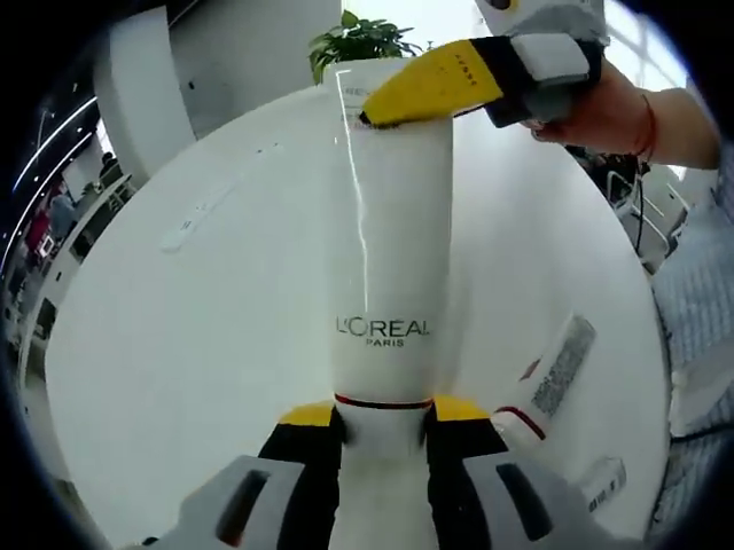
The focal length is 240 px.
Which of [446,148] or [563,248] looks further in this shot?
[563,248]

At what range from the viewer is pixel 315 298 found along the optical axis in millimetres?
159

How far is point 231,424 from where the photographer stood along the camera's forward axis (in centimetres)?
11.0

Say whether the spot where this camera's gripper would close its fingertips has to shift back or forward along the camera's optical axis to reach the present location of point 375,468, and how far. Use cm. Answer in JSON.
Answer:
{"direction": "back", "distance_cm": 2.6}

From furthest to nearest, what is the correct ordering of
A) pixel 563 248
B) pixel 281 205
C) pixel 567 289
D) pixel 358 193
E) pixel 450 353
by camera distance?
pixel 281 205
pixel 563 248
pixel 567 289
pixel 450 353
pixel 358 193

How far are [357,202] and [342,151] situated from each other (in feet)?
0.068

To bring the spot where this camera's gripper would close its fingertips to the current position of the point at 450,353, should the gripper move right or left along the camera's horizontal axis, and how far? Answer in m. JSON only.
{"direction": "right", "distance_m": 0.044}

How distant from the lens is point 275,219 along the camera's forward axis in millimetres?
214

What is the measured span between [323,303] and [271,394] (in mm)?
68

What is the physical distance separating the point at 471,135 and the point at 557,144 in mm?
281

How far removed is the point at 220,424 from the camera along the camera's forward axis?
0.109 metres

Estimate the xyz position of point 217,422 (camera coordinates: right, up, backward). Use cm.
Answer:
(-10.0, -8.2, -10.9)

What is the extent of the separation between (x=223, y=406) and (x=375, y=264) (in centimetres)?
13.2

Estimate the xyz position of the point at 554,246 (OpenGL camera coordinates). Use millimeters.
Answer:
(165, 40, -181)

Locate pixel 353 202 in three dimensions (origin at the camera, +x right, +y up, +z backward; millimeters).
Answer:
(-8, 28, -73)

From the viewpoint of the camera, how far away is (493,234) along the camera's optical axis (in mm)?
189

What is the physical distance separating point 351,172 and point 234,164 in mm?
394

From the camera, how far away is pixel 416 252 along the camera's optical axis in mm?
75

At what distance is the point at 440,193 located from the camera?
74 millimetres

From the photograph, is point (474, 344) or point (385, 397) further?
point (474, 344)

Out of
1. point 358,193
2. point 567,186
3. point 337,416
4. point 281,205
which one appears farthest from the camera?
point 567,186

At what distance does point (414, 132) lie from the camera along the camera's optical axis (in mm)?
71

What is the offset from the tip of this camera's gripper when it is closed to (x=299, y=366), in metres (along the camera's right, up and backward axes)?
(-0.043, 0.006, -0.008)

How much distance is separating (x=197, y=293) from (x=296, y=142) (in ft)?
1.030

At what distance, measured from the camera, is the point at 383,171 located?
0.071 m

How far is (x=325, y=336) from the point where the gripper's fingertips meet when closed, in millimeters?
42

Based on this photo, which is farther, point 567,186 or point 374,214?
point 567,186
